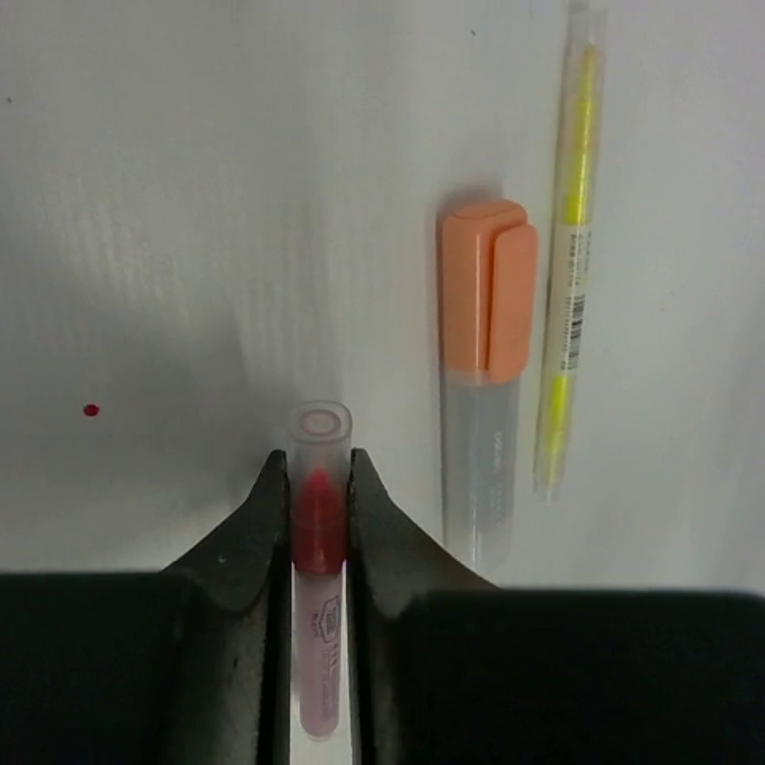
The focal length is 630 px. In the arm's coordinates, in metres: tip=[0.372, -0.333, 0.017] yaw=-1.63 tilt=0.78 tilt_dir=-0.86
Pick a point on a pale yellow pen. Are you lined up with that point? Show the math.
Pale yellow pen: pixel (584, 56)
Going straight down, the gripper lands at: (301, 450)
Gap right in the image: about 0.088 m
Gap up in the image: about 0.093 m
Image right, in the arm's axes = (cos(yaw), sin(yaw)) = (cos(-1.63), sin(-1.63)) = (-0.059, -0.998)
Image up, in the arm's axes = (-sin(yaw), cos(yaw)) = (0.998, -0.059)
Move = gap right * image right + gap up * image up = 0.088 * (-0.059, -0.998) + 0.093 * (0.998, -0.059) = (0.088, -0.093) m
New position = tip + move = (0.372, -0.333) + (0.088, -0.093) = (0.460, -0.426) m
Length of the move = sqrt(0.088^2 + (-0.093)^2) = 0.128 m
Lined up (within 0.02 m)? 0.128 >= 0.02, so no
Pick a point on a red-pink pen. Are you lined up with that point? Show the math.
Red-pink pen: pixel (322, 423)
Going straight down, the gripper lands at: (301, 450)
Gap right in the image: about -0.004 m
Gap up in the image: about 0.014 m
Image right, in the arm's axes = (cos(yaw), sin(yaw)) = (cos(-1.63), sin(-1.63)) = (-0.059, -0.998)
Image up, in the arm's axes = (-sin(yaw), cos(yaw)) = (0.998, -0.059)
Move = gap right * image right + gap up * image up = -0.004 * (-0.059, -0.998) + 0.014 * (0.998, -0.059) = (0.014, 0.003) m
New position = tip + move = (0.372, -0.333) + (0.014, 0.003) = (0.386, -0.330) m
Length of the move = sqrt(0.014^2 + 0.003^2) = 0.014 m
Lined up (within 0.02 m)? 0.014 < 0.02, so yes
